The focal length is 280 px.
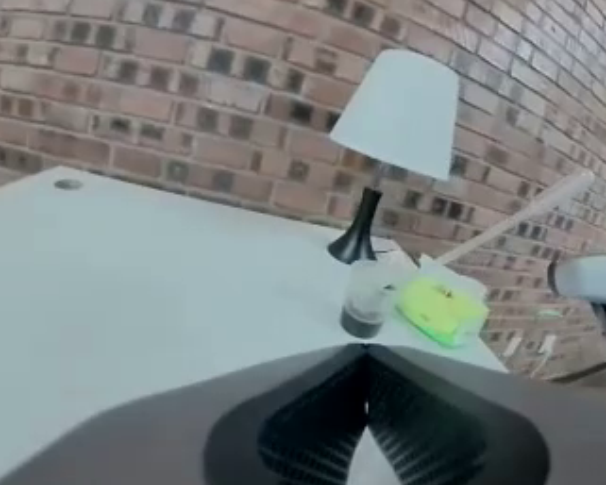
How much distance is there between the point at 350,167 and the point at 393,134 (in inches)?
10.04

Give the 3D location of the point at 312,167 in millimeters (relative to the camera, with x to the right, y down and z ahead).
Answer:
(18, -163, 601)

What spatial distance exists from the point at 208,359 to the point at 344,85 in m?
0.538

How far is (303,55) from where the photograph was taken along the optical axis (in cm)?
50.1

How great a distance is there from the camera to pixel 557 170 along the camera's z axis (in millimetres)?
648

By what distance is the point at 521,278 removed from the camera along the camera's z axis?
0.806 m

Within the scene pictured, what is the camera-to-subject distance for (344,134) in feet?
1.288

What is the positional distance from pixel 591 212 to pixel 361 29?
1.067m

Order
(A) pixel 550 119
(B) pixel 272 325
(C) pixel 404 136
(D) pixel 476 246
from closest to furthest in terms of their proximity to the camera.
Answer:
1. (D) pixel 476 246
2. (B) pixel 272 325
3. (C) pixel 404 136
4. (A) pixel 550 119

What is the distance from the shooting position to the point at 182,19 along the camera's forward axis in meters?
0.455

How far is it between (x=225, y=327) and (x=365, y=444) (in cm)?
17.3

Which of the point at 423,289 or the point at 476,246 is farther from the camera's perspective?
the point at 423,289

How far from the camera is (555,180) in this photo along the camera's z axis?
0.662 metres

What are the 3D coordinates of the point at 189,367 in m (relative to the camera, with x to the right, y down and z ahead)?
(-0.100, 0.108, 0.242)

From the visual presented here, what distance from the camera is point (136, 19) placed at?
1.463 ft

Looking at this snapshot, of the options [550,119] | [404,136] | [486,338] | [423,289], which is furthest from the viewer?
[486,338]

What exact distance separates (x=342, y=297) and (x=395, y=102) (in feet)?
0.937

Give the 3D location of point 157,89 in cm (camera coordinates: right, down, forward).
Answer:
(-30.5, -29.5, 51.1)

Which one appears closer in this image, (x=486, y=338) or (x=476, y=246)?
(x=476, y=246)

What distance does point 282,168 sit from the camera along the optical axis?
1.966ft

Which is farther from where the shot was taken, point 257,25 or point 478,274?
point 478,274

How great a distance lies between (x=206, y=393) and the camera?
75mm

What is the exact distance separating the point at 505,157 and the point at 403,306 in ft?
1.855
